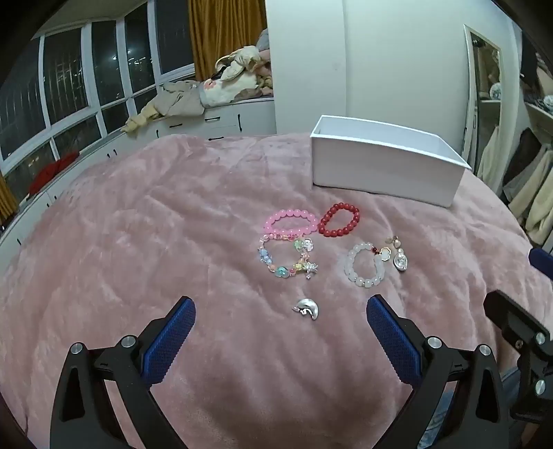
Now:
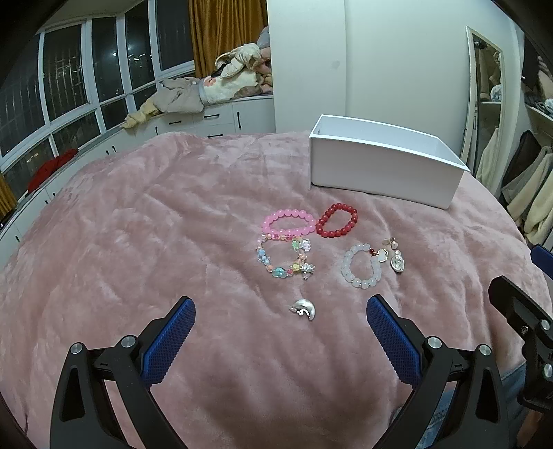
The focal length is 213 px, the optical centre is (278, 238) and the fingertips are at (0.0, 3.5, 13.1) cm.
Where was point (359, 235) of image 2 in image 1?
[362, 234]
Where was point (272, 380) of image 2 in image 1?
[276, 381]
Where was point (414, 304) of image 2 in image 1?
[419, 302]
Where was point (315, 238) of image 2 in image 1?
[317, 237]
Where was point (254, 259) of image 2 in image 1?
[256, 259]
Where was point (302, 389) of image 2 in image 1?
[306, 390]
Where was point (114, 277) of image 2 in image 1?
[116, 278]
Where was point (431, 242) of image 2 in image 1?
[434, 240]
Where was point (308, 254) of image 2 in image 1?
[310, 254]
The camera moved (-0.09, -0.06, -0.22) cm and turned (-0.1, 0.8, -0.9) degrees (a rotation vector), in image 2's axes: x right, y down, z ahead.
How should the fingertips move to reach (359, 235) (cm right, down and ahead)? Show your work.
Same point in image 1: (362, 234)
Lens distortion: small
Without the rotation = (362, 234) rotated by (0.1, -0.8, 0.9) degrees = (359, 235)
Disparity in x = 359 − 359 = 0 px, too small to triangulate
Depth by eye ≈ 29.4 cm
Right of the camera ≈ 11.8 cm
Down from the camera ≈ -0.4 cm
Offset = (right, down, depth) − fingertips = (11.8, -0.4, 29.4) − (0.0, 3.5, 13.1) = (11.8, -3.9, 16.3) cm
Between the fingers? no
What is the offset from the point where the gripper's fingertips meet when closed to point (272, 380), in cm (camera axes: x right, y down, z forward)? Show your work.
Same point in image 1: (276, 381)
Lens distortion: too large to triangulate
Depth by eye ≈ 16.3 cm
Right of the camera ≈ -0.6 cm
Down from the camera ≈ 13.0 cm
Offset = (right, down, depth) − fingertips = (-0.6, 13.0, 16.3) − (0.0, 3.5, 13.1) = (-0.6, 9.5, 3.2) cm
Between the fingers? no
